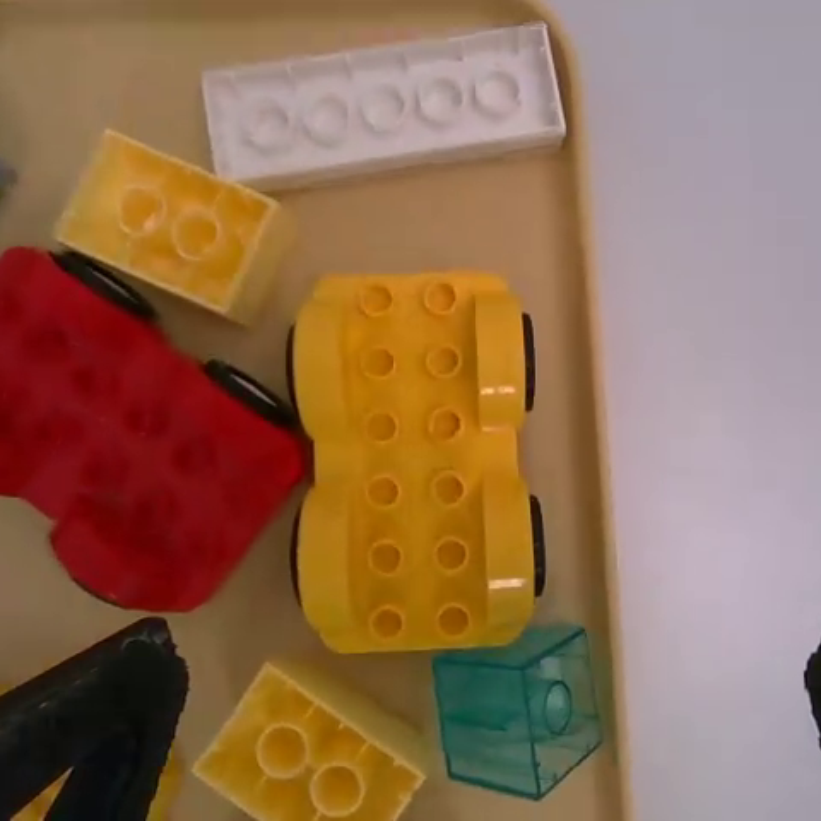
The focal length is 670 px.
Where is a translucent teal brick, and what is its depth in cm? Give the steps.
Pixel: (519, 719)
Endpoints: (439, 727), (595, 704)
Apparent size = sqrt((595 - 439)^2 + (727 - 704)^2) = 158 px
Real size ≈ 4.1 cm
Depth = focal length * real size / apparent size = 670 * 4.1 / 158 = 17.4 cm
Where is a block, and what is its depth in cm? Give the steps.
Pixel: (301, 120)
Endpoints: (211, 135), (556, 84)
Apparent size = sqrt((556 - 211)^2 + (135 - 84)^2) = 349 px
Real size ≈ 9.6 cm
Depth = focal length * real size / apparent size = 670 * 9.6 / 349 = 18.4 cm
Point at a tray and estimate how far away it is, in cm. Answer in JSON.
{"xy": [52, 72], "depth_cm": 19.2}
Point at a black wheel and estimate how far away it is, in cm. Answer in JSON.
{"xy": [74, 264], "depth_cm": 16.7}
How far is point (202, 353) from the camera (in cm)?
18.8
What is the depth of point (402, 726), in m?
0.18
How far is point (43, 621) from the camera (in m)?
0.18
